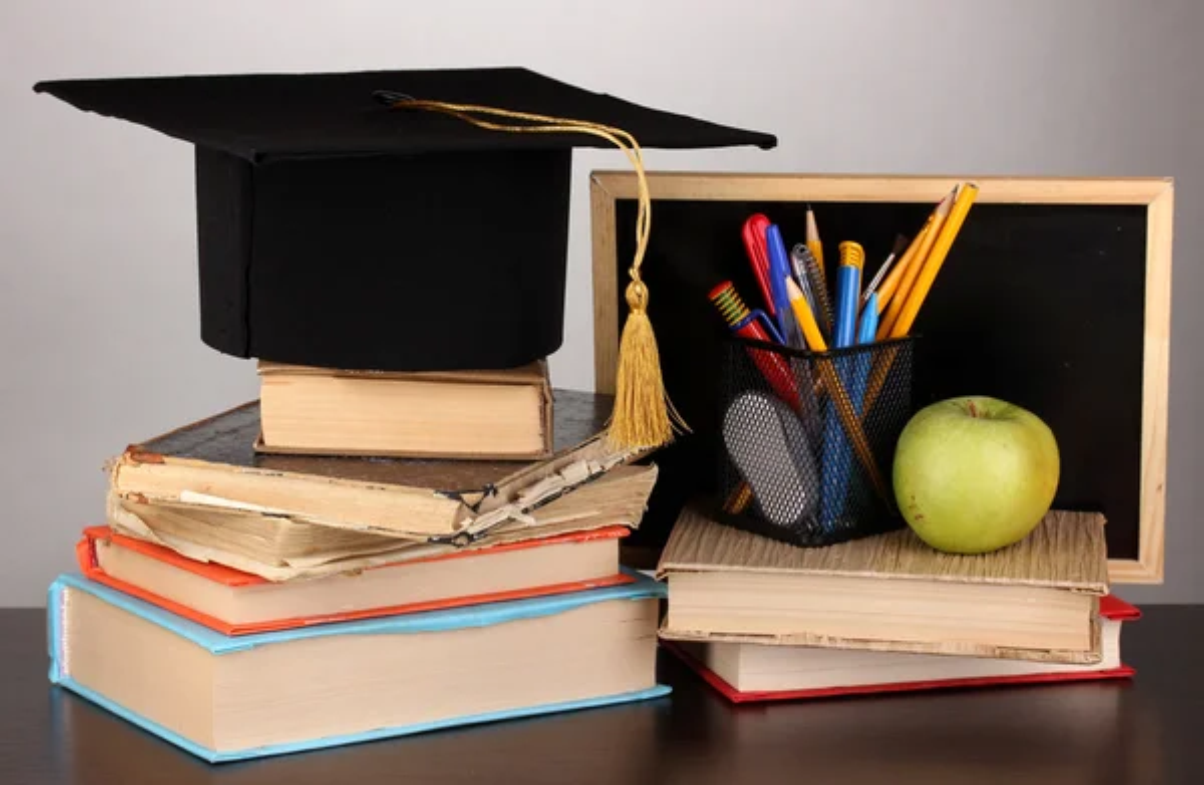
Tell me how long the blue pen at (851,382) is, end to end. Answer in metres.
I make the blue pen at (851,382) about 0.12m.
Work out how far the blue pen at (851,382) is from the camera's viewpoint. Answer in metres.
Maybe 1.28m.
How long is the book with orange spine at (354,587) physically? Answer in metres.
Somewhere around 0.22m.
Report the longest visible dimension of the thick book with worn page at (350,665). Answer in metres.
0.24m or so.
